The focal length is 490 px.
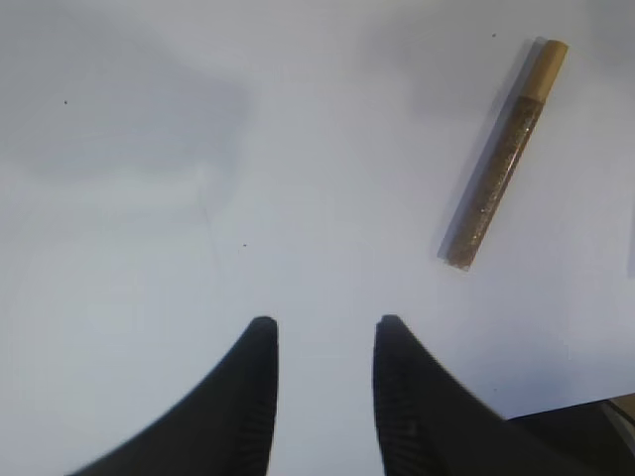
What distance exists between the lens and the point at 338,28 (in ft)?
0.83

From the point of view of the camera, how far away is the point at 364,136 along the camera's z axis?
0.26m

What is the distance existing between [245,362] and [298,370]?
0.20m

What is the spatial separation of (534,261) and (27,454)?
1.012ft

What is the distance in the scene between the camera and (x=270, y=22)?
248mm

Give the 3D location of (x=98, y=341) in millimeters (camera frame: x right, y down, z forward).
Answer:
(-119, 65, 267)

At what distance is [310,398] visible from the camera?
288 millimetres

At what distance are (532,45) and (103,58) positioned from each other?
0.729ft

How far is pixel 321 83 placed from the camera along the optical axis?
0.840 ft

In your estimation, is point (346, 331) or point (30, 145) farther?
point (346, 331)

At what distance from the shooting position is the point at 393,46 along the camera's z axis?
10.11 inches

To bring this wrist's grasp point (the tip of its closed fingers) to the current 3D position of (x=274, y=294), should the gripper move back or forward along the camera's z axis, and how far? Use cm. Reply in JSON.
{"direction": "forward", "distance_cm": 15.3}

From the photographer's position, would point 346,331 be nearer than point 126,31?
No

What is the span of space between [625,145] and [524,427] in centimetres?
18.3

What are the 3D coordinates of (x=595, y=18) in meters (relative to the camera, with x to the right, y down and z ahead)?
(0.150, -0.110, 0.266)

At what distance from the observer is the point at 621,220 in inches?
11.42

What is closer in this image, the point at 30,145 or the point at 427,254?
the point at 30,145

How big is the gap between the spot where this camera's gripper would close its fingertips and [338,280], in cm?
15.6

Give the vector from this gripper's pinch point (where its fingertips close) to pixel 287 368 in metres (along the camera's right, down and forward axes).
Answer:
(-0.020, 0.053, 0.162)

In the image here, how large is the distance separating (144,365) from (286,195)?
0.403 ft

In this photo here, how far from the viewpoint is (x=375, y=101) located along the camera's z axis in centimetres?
26.1

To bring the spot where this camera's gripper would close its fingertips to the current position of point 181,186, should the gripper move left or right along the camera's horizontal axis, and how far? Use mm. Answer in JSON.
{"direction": "left", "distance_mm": 74}

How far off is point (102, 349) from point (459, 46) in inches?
9.93

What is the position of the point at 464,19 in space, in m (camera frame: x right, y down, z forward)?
(0.077, -0.106, 0.258)

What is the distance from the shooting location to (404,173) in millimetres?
270
